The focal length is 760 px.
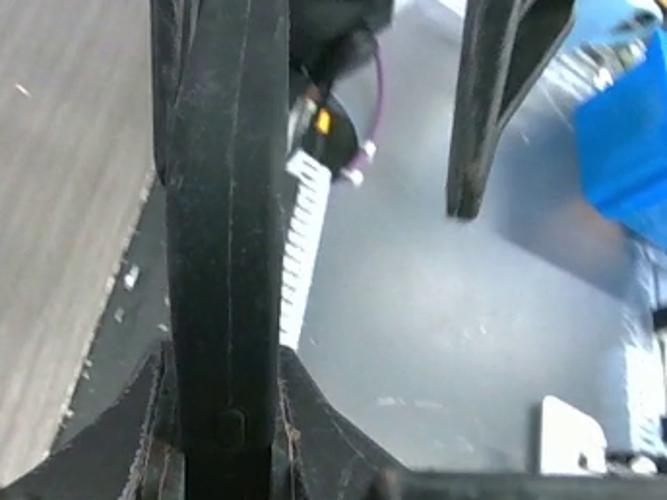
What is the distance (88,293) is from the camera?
428 millimetres

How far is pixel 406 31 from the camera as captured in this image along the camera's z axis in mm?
727

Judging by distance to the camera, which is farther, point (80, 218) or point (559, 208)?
point (559, 208)

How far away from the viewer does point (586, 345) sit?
2.278ft

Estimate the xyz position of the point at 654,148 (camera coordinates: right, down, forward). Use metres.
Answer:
(0.287, -0.091, 0.724)

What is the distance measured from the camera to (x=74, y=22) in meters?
0.503

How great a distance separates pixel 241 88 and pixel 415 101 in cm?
63.2

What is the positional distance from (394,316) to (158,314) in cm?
19.0

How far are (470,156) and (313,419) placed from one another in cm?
7.0

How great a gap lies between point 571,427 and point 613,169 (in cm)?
27.2

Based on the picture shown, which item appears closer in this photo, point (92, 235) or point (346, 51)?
point (92, 235)

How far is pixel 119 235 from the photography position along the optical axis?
456 millimetres

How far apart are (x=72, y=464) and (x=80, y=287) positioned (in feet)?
1.200

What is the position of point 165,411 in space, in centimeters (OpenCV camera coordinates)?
(-2.2, 2.1, 9.8)

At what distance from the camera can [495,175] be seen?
2.355 feet

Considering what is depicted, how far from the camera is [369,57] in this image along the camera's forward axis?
1.654 feet

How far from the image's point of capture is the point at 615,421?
0.676 meters

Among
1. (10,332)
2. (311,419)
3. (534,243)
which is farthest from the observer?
(534,243)

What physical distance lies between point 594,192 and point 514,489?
31.07 inches

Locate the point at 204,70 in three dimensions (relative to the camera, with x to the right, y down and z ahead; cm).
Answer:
(-1.3, -1.8, 7.6)

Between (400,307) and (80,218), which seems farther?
(400,307)

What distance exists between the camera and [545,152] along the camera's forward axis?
78.7cm

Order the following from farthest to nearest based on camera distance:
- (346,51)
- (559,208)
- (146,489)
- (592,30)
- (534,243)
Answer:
1. (592,30)
2. (559,208)
3. (534,243)
4. (346,51)
5. (146,489)
